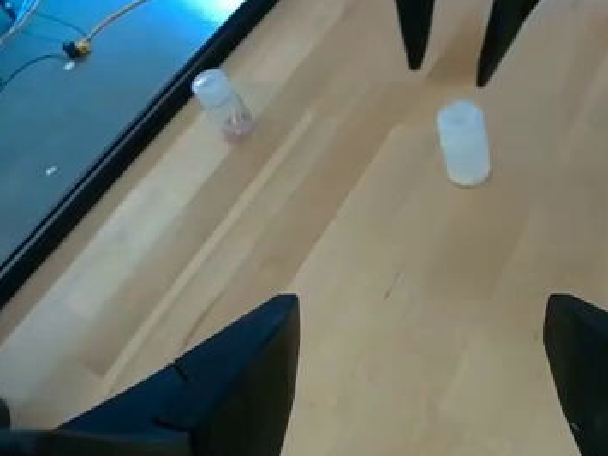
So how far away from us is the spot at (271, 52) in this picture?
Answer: Roughly 61.8 centimeters.
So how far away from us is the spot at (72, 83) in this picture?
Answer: Roughly 273.8 centimeters.
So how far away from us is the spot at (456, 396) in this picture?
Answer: Roughly 32.6 centimeters.
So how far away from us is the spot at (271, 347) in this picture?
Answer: Roughly 8.7 centimeters.
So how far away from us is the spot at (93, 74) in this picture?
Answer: Roughly 272.0 centimeters.
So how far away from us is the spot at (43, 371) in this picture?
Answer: Roughly 45.5 centimeters.
